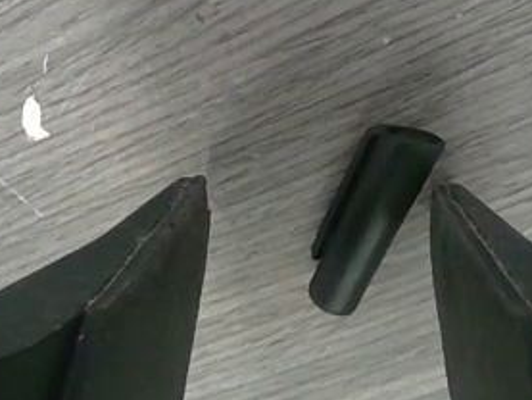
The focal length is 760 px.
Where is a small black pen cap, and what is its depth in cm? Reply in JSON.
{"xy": [392, 162], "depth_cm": 14.2}
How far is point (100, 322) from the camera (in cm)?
8.0
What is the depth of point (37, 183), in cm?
16.3
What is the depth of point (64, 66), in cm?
15.4
